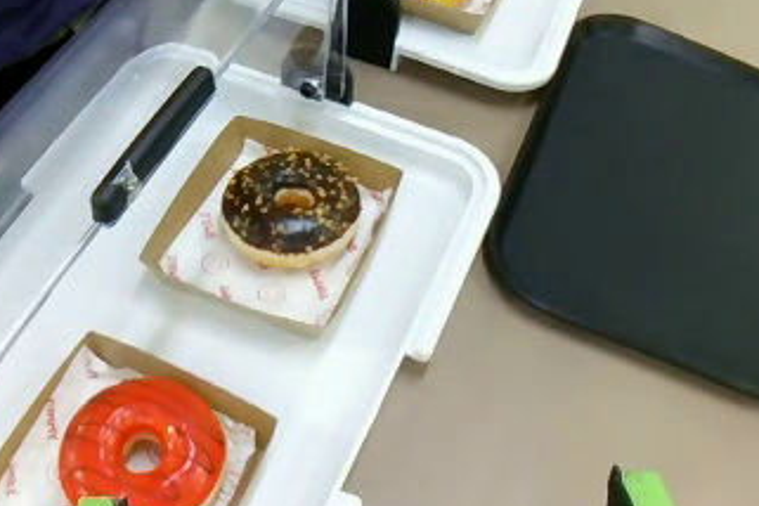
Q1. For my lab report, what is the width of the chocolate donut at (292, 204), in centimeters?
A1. I'd say 9.2 centimeters.

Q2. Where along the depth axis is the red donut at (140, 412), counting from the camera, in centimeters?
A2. The depth is 47.8 centimeters.

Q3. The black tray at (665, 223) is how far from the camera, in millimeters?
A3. Maybe 612 millimeters.

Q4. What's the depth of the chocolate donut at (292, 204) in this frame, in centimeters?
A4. That's 57.4 centimeters.

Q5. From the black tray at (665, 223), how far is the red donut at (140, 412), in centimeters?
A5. approx 40.7 centimeters

